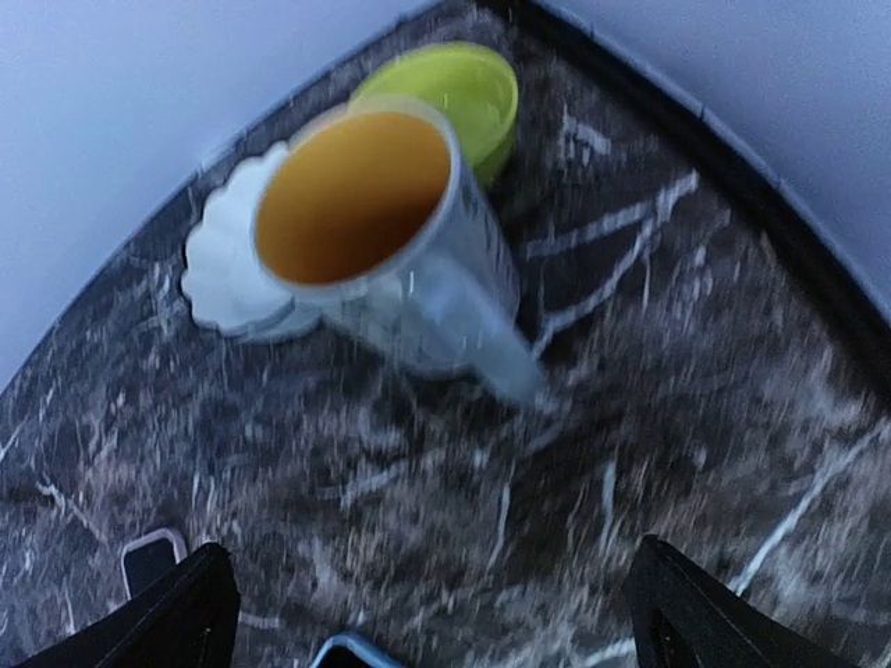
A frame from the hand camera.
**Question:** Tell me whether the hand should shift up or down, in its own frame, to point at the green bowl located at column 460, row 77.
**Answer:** It's up.

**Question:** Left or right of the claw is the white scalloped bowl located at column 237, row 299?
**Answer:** Left, judging by the image.

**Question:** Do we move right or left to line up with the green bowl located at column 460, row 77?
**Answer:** From what I can see, right.

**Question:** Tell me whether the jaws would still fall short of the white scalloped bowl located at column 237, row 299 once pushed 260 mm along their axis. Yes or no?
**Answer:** No

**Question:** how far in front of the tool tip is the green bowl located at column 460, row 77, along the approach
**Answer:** That'd be 258 mm.

